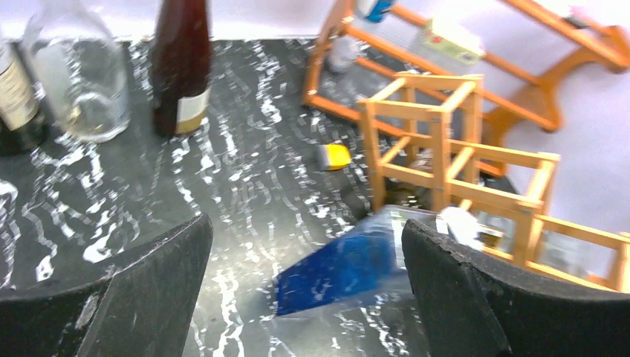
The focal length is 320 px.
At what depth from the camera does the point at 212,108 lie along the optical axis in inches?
21.26

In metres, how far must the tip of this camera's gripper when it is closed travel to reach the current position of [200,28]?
0.29

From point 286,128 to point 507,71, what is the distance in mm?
500

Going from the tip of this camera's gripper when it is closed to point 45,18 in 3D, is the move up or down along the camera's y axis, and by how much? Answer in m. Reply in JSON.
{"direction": "up", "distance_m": 0.175}

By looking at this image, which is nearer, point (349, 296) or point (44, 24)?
point (349, 296)

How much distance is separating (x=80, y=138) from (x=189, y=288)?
16.49 inches

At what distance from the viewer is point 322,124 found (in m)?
0.62

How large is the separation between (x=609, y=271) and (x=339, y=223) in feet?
1.30

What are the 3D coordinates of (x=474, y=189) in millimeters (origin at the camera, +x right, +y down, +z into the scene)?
(212, 10, 411)

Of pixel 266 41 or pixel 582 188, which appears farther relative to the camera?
pixel 582 188

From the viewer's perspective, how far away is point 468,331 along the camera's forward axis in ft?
0.28

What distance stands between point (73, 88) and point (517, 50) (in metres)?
0.85

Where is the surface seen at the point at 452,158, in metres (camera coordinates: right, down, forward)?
(0.235, -0.037, 0.528)

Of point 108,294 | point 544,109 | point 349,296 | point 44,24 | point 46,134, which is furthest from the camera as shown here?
point 544,109

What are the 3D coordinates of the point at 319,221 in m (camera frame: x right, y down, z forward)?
(0.016, 0.065, 0.526)

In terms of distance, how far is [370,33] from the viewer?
0.56 m

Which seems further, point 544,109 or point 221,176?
point 544,109

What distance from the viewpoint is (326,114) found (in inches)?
24.96

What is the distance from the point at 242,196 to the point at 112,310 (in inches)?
16.59

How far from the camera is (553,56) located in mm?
676

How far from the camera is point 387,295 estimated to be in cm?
26.0

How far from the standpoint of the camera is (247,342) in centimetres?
41.0

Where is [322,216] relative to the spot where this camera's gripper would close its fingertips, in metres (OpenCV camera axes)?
(0.025, 0.039, 0.383)

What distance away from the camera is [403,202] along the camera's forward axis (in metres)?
0.48

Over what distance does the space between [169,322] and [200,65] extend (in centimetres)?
34.6

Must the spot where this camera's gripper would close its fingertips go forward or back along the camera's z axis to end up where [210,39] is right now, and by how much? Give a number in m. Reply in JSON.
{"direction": "forward", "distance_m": 0.228}

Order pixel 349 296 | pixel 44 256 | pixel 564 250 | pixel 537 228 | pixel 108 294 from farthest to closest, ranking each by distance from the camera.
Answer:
pixel 564 250, pixel 537 228, pixel 44 256, pixel 349 296, pixel 108 294
